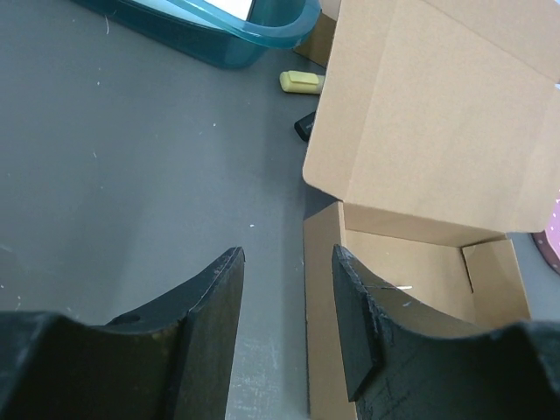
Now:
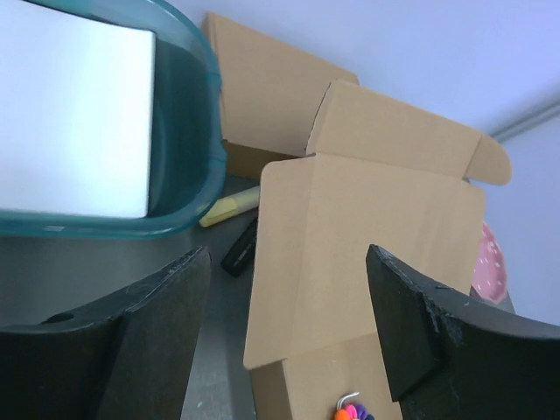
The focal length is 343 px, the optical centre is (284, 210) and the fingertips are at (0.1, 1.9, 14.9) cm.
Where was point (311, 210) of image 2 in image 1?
[388, 45]
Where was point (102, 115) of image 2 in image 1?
out of view
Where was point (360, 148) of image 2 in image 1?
[446, 4]
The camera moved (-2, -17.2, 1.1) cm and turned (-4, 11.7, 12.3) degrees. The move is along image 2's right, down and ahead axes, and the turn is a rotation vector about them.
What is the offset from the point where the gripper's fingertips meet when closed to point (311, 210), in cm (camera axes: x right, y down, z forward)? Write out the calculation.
Same point in image 1: (388, 45)
Lens distortion: small
With the camera's turn undone = (388, 45) rotated by (4, -11.7, -12.3) degrees = (278, 9)
Parallax in y = 9 - 210 = -201 px
Pixels from centre = 9 - 210 = -201 px
Depth = (focal length · move down - pixels from centre · move ahead) / parallax = (343 · (-17.2) - (-201) · 1.1) / (-201) = (-5899.6 - (-221.1)) / (-201) = -5678.5 / (-201) = 28.3 cm
Right of the camera = (x - centre x) · depth / focal length = (311 - 284) · 28.3 / 343 = 2.2 cm
Down from the camera = (y - centre y) · depth / focal length = (210 - 210) · 28.3 / 343 = 0.0 cm
Offset = (right, down, depth) - fingertips = (2.2, 0.0, 28.3) - (0.1, 1.9, 14.9) = (2.1, -1.9, 13.4) cm
Would the fingertips close on that exact spot? no
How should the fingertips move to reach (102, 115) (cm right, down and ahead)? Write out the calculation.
Same point in image 1: out of view, so can't triangulate
Depth ≈ 30.1 cm
Right of the camera ≈ -16.1 cm
Down from the camera ≈ -8.5 cm
Offset = (right, down, depth) - fingertips = (-16.1, -8.5, 30.1) - (0.1, 1.9, 14.9) = (-16.2, -10.4, 15.2) cm
Would the fingertips close on that exact spot? no
